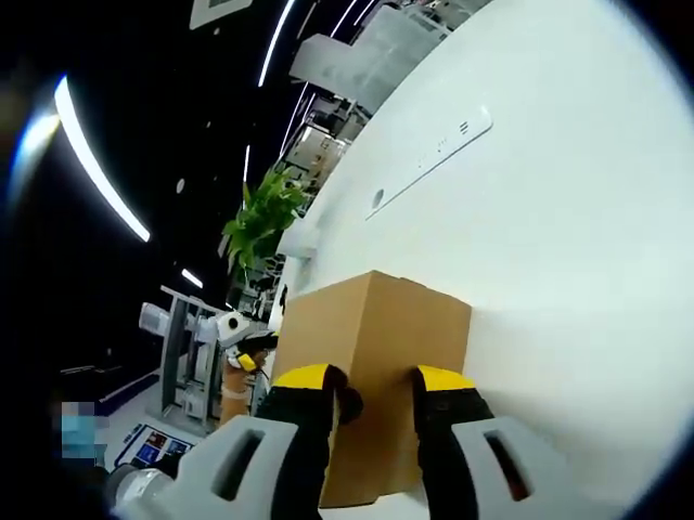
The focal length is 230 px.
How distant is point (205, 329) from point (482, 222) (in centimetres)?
274.0

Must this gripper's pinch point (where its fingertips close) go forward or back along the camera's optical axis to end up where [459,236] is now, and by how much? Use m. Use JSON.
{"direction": "forward", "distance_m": 0.077}

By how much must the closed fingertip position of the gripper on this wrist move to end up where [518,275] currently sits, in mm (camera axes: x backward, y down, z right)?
(-8, -47, 99)

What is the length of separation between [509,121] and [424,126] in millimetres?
207

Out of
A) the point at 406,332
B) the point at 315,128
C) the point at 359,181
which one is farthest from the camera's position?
the point at 315,128

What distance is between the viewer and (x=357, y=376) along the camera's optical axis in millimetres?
104

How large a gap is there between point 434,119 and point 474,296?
316 mm

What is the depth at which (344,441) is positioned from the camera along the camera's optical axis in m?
0.093

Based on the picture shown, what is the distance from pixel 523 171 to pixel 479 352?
6.04 inches

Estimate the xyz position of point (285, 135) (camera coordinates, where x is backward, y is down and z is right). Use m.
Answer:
(-4.723, -3.148, -1.921)

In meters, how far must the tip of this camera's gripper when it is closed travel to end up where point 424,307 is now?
0.039

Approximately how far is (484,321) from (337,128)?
5.755m

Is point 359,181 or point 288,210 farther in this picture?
point 288,210

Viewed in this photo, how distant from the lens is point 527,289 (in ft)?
0.412

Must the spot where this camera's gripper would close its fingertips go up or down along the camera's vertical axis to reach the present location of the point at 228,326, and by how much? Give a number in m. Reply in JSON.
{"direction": "down", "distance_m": 0.071}

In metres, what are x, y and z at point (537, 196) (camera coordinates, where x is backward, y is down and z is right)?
(-0.133, -0.052, 0.133)

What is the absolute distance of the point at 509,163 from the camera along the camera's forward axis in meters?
0.165

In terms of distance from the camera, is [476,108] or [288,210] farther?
[288,210]

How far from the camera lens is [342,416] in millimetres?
95

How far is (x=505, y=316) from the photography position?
0.135 m

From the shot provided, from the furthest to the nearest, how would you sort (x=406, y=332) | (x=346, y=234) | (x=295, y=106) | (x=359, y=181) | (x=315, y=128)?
(x=315, y=128), (x=295, y=106), (x=359, y=181), (x=346, y=234), (x=406, y=332)

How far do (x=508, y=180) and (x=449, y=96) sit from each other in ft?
0.820

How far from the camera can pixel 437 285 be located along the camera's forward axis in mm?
212

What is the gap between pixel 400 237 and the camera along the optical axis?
0.303m

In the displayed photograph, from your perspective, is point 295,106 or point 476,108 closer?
point 476,108

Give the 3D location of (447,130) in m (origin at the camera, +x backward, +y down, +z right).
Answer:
(-0.275, -0.194, 0.121)

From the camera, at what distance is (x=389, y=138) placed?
0.496 m
